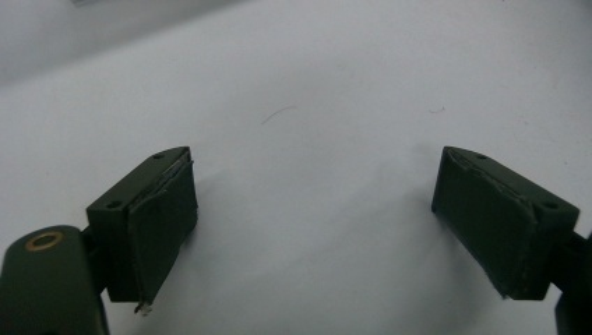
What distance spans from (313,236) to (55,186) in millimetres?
92

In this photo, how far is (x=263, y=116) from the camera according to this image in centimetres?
11.9

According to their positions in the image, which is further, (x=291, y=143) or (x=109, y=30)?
(x=109, y=30)

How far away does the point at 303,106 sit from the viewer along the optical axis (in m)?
0.12

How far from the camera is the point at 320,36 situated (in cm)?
13.7

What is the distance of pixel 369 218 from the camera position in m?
0.10

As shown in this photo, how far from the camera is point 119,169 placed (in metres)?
0.11

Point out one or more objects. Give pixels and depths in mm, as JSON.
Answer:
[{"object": "mat", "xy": [314, 84], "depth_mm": 126}]

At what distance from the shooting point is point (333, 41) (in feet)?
0.45

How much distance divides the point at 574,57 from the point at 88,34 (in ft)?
0.72

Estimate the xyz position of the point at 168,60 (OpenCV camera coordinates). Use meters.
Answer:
(-0.055, -0.046, 0.131)

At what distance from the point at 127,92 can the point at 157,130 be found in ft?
0.08

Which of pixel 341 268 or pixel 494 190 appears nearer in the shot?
pixel 494 190

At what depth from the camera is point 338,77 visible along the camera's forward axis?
12.7 centimetres

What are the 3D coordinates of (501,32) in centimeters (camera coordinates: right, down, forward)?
(9.6, -6.3, 14.0)

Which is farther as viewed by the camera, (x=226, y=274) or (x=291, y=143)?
(x=291, y=143)

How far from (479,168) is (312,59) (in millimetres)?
84

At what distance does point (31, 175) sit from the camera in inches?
4.23
